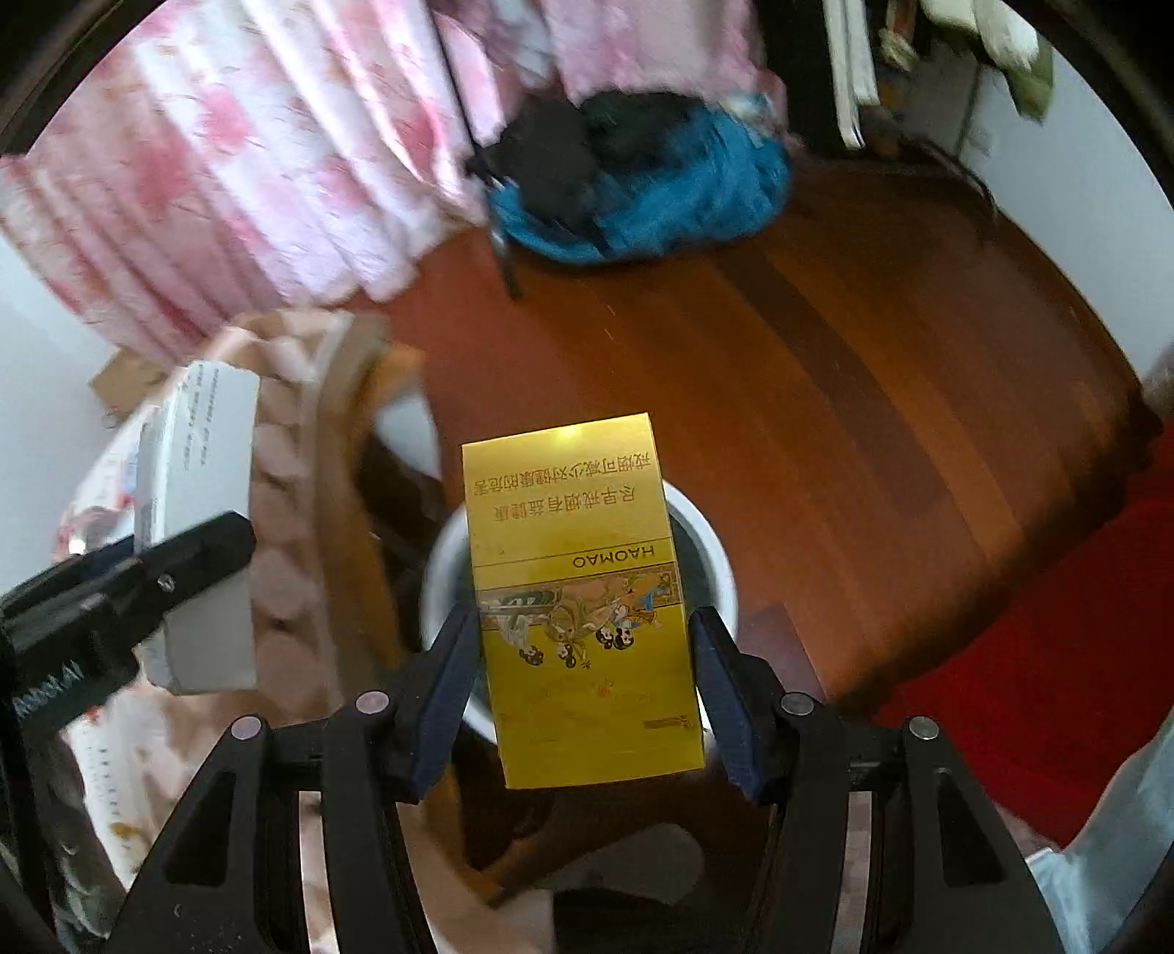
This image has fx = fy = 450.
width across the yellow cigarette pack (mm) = 54
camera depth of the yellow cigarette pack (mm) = 116
